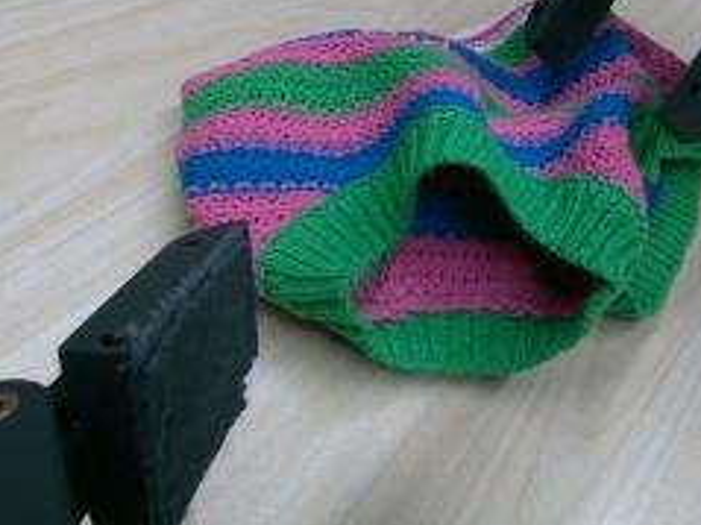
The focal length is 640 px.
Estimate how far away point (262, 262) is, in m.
0.16
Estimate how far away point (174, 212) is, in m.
0.19
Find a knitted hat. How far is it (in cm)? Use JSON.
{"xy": [459, 183], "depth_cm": 18.8}
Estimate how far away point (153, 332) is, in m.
0.07
